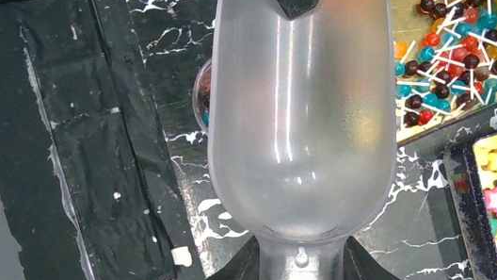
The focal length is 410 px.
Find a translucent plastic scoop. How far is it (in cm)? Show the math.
Location: (303, 119)
Endpoints: (214, 184), (389, 184)
Size in pixels = 389 - 214 = 175 px
Actual size ~ 5.0 cm
Depth = focal length * actual size / size in pixels = 410 * 5.0 / 175 = 11.7 cm
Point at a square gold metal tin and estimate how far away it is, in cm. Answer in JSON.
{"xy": [411, 29], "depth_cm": 39.3}
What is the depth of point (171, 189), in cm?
37.9
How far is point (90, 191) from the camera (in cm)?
36.8
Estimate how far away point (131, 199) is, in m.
0.374
